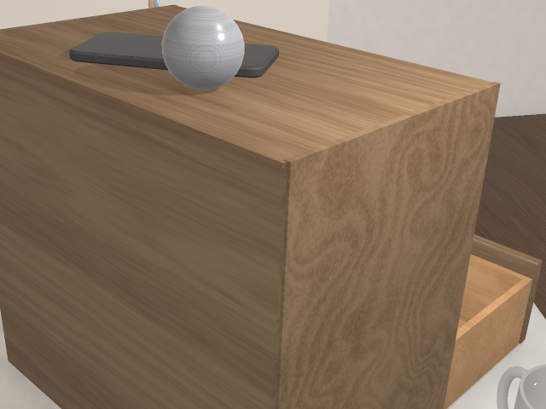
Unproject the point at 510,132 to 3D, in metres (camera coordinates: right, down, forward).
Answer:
(1.217, -0.369, 3.745)

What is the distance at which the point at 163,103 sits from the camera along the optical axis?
488 mm

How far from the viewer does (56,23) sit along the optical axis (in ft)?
2.28

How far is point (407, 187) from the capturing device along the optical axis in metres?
0.51

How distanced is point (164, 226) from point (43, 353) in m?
0.29

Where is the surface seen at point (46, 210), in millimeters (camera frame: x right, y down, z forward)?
(-191, 5, 617)

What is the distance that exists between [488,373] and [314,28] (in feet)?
3.30

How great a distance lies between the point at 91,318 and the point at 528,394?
0.39 m

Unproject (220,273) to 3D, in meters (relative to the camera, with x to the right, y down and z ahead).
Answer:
(-0.034, 0.045, 0.472)

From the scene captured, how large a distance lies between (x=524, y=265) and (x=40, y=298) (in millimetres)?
507

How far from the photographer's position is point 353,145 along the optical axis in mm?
441

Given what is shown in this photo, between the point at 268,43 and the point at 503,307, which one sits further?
the point at 503,307

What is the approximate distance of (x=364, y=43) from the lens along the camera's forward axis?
355.2cm

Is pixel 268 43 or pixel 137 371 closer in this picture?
pixel 137 371

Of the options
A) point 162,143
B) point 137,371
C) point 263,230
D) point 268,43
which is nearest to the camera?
point 263,230

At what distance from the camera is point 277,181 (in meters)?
0.41

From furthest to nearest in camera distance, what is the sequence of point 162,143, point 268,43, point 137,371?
1. point 268,43
2. point 137,371
3. point 162,143

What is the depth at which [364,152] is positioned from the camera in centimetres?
45.3

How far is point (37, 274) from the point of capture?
2.195 feet

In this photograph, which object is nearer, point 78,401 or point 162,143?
point 162,143

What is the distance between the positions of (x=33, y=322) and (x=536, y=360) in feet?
1.78

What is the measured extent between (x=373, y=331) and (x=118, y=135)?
23.3 cm

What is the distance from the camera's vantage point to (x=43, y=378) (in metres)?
0.73
